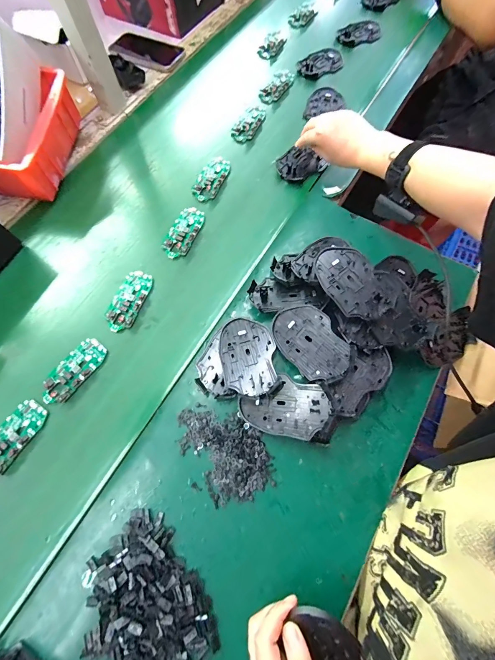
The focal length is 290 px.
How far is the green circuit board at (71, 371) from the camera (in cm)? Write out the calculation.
Endpoints: (101, 343), (44, 402)
Real size ≈ 11.4 cm
Size in pixels = √((101 − 44)² + (402 − 343)²) = 82 px
Depth = focal length × real size ÷ size in pixels = 290 × 11.4 ÷ 82 = 40.3 cm
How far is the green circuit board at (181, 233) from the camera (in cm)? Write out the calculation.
Endpoints: (197, 209), (169, 258)
Real size ≈ 9.4 cm
Size in pixels = √((197 − 169)² + (258 − 209)²) = 56 px
Depth = focal length × real size ÷ size in pixels = 290 × 9.4 ÷ 56 = 48.7 cm
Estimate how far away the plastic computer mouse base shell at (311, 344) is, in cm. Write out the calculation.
Endpoints: (285, 309), (337, 380)
Real size ≈ 11.9 cm
Size in pixels = √((337 − 285)² + (380 − 309)²) = 88 px
Depth = focal length × real size ÷ size in pixels = 290 × 11.9 ÷ 88 = 39.2 cm
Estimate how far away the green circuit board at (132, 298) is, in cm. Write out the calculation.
Endpoints: (143, 272), (112, 331)
Real size ≈ 10.1 cm
Size in pixels = √((143 − 112)² + (331 − 272)²) = 67 px
Depth = focal length × real size ÷ size in pixels = 290 × 10.1 ÷ 67 = 43.7 cm
